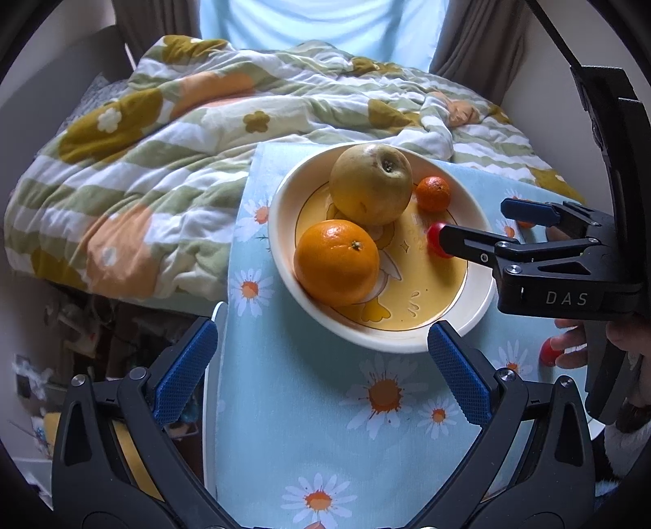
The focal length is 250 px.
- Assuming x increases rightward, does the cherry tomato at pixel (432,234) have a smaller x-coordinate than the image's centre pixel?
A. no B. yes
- A. no
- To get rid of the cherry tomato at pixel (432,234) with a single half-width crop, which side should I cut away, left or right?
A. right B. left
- A. right
